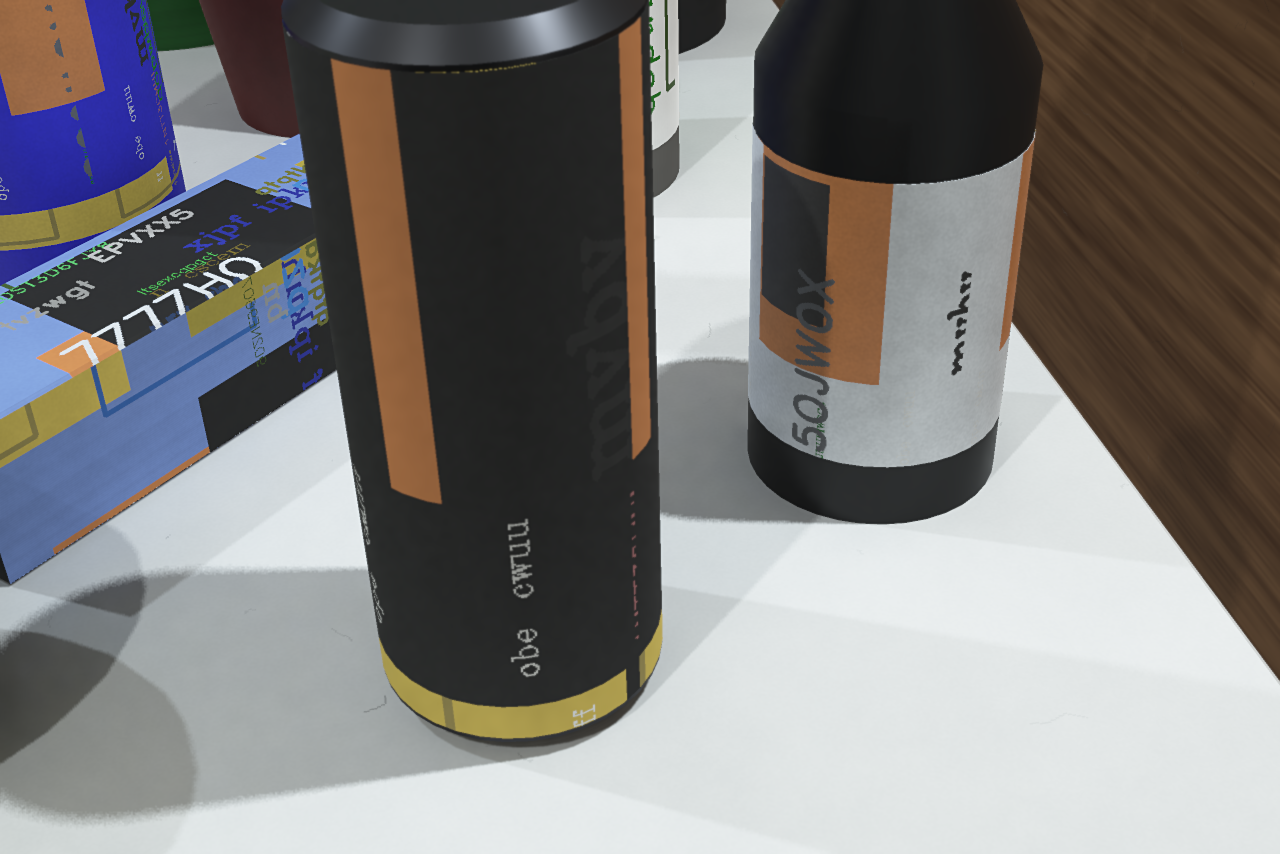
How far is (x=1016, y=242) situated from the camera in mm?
315

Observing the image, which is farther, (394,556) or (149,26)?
(149,26)

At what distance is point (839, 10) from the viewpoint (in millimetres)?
288

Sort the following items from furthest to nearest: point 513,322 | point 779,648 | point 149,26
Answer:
point 149,26 > point 779,648 > point 513,322

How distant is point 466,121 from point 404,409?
51 mm

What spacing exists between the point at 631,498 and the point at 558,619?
0.024 meters

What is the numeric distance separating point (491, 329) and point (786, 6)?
0.105 metres

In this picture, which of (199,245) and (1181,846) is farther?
(199,245)

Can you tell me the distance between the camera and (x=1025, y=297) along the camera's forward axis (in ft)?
2.845

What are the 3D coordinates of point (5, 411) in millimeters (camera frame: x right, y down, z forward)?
(-124, -3, 314)

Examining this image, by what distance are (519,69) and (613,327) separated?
47 millimetres

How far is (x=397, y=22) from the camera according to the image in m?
0.214

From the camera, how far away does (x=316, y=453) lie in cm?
36.4

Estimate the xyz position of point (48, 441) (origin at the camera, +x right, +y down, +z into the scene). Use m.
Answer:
(-0.119, 0.003, 0.325)

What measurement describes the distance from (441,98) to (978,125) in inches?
4.54

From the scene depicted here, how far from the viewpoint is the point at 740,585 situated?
0.323 metres

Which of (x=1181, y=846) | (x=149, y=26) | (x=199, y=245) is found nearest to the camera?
(x=1181, y=846)

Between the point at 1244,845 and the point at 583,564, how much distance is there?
0.119m

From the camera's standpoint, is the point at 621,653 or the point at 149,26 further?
the point at 149,26

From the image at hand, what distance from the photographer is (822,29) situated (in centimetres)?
29.0

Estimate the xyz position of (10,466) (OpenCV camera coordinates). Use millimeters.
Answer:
(-125, 8, 319)

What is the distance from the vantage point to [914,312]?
309 mm

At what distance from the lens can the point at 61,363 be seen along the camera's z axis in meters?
0.328
